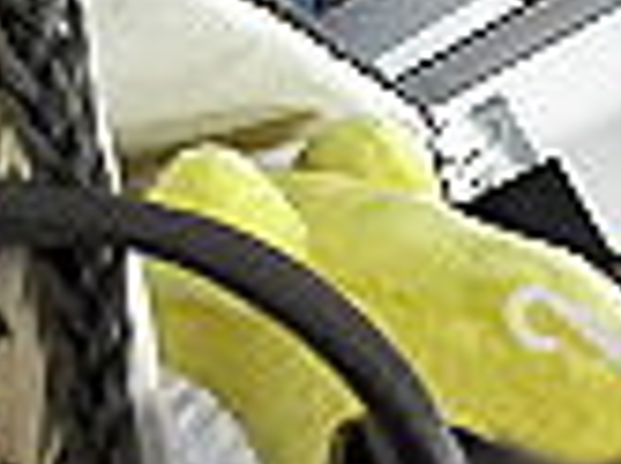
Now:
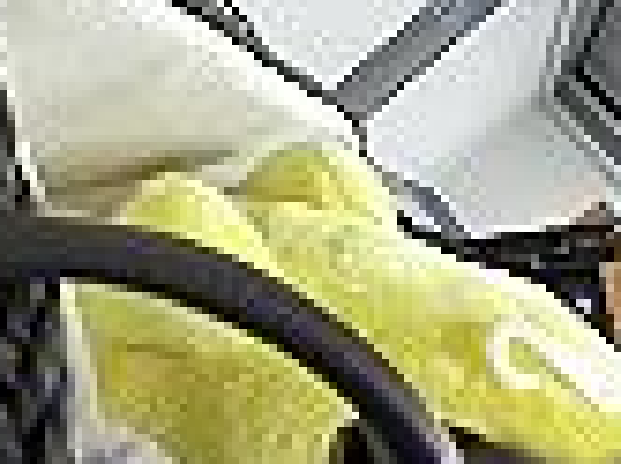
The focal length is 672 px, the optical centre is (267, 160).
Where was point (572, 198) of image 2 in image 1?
out of view
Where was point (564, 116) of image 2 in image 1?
out of view
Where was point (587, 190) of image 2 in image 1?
out of view
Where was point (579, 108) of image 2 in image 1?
out of view
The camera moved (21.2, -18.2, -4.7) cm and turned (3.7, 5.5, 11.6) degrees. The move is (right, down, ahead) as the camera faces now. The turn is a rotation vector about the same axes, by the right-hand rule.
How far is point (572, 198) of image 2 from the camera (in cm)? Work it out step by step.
In image 1: out of view, so can't triangulate
Estimated depth ≈ 379.0 cm
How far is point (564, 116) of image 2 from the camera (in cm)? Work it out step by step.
In image 1: out of view, so can't triangulate
Estimated depth ≈ 387.2 cm
